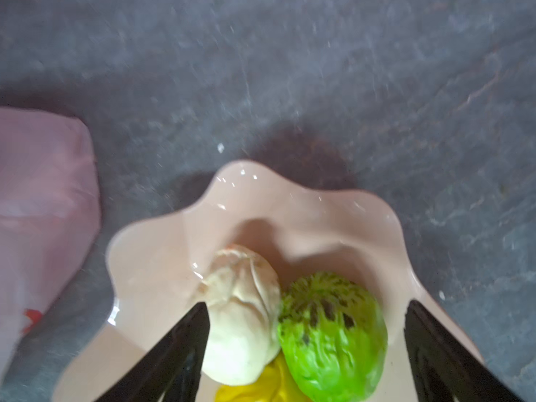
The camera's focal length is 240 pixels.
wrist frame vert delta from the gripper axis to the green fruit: Down 4.2cm.
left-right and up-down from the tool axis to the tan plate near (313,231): Right 1.0cm, down 3.0cm.
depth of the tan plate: 18.6cm.
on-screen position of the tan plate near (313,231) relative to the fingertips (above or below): Above.
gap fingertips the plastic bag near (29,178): 28.6cm.
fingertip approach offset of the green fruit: 2.2cm.
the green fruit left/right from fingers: Right 1.8cm.
